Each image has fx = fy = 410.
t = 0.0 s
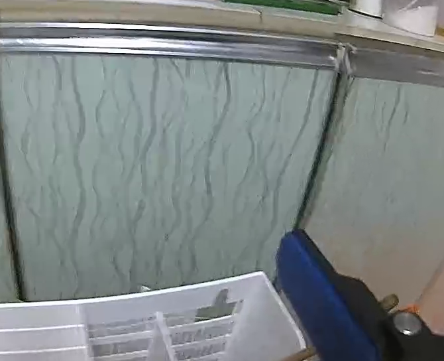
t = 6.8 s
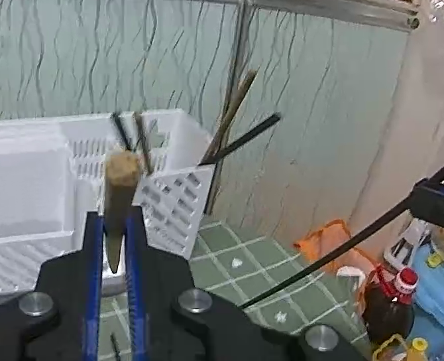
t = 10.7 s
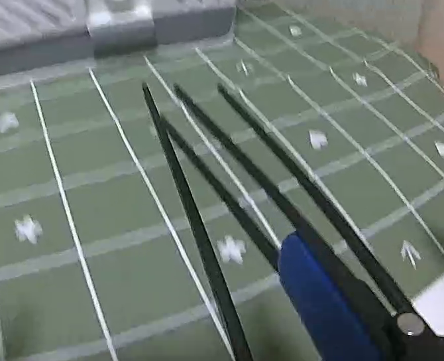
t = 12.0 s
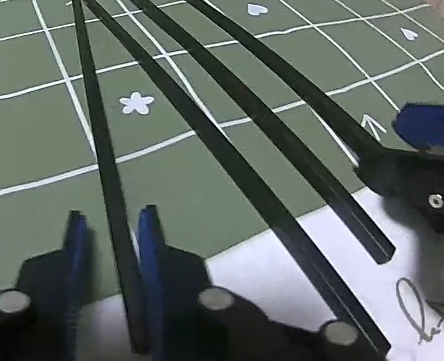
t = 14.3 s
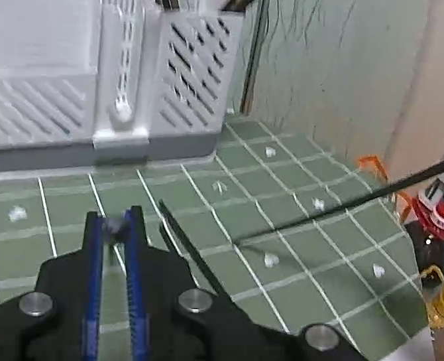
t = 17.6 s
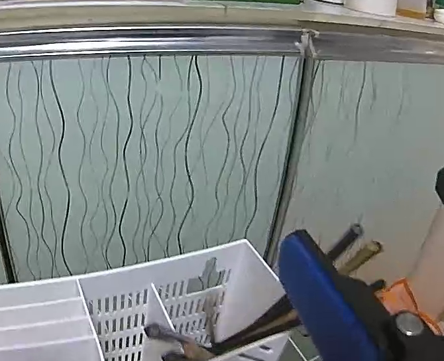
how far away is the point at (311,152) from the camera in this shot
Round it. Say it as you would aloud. Sixty-three centimetres.
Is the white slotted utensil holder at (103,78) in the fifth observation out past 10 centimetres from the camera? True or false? True.
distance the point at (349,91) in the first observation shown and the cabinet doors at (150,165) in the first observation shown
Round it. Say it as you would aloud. Twenty-nine centimetres.
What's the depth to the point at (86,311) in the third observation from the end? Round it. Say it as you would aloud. Eleven centimetres.
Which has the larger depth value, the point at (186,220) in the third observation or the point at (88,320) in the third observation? The point at (186,220) in the third observation.
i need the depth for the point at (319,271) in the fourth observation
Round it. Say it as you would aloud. Thirteen centimetres.
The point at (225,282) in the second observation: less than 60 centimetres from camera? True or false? True.
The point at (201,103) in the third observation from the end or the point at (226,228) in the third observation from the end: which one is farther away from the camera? The point at (201,103) in the third observation from the end.
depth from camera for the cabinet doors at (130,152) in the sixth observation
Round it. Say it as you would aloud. Fifty-six centimetres.
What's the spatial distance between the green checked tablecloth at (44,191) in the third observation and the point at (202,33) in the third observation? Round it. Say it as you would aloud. Twenty centimetres.
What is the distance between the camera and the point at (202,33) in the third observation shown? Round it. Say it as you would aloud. Thirty-four centimetres.
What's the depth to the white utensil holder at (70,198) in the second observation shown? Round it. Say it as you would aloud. Thirty-two centimetres.
